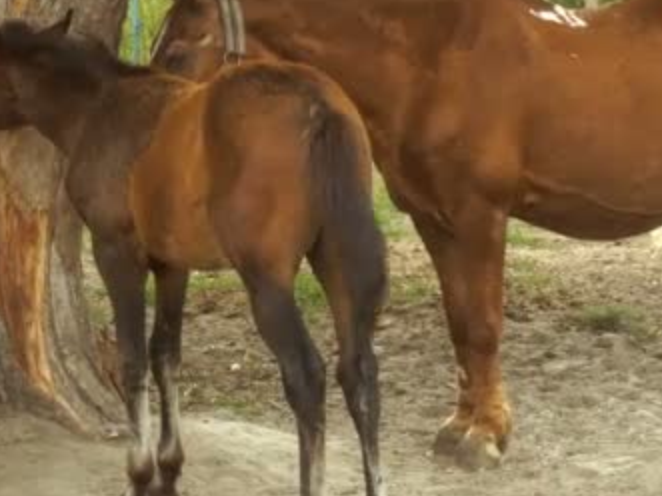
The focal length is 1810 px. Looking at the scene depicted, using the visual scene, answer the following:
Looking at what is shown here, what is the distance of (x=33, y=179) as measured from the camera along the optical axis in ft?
21.0

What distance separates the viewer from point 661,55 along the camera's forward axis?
7.62 m

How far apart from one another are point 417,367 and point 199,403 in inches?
48.3

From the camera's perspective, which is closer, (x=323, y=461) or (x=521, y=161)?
(x=323, y=461)

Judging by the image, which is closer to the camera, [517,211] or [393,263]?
[517,211]

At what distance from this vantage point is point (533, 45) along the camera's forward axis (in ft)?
23.6

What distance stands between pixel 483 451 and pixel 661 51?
1.96m

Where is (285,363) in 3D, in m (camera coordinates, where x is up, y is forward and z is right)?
(-0.33, 5.26, -0.13)

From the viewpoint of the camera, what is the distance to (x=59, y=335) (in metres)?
6.66

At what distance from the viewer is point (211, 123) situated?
5410 millimetres

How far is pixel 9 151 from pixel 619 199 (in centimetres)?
260

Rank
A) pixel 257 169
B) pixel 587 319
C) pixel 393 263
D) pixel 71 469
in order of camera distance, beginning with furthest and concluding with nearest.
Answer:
pixel 393 263 → pixel 587 319 → pixel 71 469 → pixel 257 169

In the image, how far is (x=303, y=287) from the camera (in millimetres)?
10248

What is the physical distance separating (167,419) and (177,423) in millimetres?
41

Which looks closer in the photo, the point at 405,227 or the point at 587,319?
the point at 587,319

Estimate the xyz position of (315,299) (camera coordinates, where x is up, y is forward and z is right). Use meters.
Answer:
(-0.28, 9.91, -0.09)

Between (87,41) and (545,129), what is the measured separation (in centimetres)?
211

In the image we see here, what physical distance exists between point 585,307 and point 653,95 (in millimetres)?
2606

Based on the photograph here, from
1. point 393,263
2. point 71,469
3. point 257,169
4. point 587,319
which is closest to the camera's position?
point 257,169

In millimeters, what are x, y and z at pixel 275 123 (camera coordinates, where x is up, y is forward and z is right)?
(363, 5269, -162)

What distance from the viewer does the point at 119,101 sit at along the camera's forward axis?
19.0 feet

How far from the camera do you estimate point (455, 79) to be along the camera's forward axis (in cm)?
693

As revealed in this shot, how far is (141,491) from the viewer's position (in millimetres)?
5907
